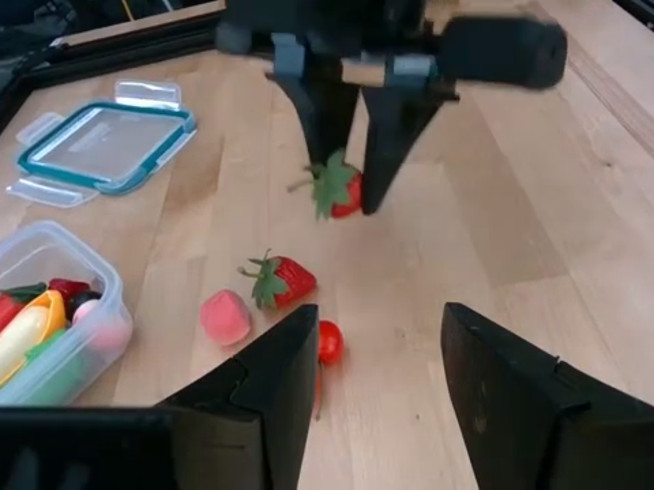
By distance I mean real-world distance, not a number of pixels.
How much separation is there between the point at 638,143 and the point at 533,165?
7.8cm

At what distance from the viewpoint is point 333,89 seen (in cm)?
25.1

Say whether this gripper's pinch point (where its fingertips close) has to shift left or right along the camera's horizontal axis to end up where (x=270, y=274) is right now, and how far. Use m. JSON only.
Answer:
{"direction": "left", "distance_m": 0.049}

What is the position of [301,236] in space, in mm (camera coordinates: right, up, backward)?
(-18, 6, -323)

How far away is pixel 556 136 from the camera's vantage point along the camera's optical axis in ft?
1.11

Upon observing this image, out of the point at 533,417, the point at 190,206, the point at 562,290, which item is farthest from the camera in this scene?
the point at 190,206

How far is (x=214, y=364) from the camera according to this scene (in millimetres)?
267

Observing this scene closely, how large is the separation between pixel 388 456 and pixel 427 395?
37 millimetres

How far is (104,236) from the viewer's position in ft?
1.21

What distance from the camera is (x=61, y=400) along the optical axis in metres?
0.26

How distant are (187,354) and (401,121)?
0.19 m

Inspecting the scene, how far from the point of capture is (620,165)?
30.5cm

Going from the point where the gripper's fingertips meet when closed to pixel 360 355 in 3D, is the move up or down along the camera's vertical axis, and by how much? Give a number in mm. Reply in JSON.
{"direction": "down", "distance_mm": 43}

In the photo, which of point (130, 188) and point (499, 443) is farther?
point (130, 188)

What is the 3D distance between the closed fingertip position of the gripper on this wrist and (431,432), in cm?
13.5

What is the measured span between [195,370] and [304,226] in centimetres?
12.5

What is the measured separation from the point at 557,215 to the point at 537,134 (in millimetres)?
91

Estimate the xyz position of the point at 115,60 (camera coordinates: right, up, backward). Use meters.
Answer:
(-0.275, 0.240, -0.583)

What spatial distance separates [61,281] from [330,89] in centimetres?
21.7

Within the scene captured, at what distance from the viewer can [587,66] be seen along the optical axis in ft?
1.29

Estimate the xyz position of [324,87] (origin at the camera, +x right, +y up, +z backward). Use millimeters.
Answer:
(-1, 87, -246)

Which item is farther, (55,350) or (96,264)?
(96,264)

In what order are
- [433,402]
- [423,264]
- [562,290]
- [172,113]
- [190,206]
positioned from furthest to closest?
[172,113], [190,206], [423,264], [562,290], [433,402]

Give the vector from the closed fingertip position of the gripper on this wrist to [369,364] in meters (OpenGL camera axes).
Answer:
(0.010, -0.047, -0.137)

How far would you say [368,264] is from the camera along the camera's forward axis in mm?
293

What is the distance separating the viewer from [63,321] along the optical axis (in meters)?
0.28

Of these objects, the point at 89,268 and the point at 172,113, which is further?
the point at 172,113
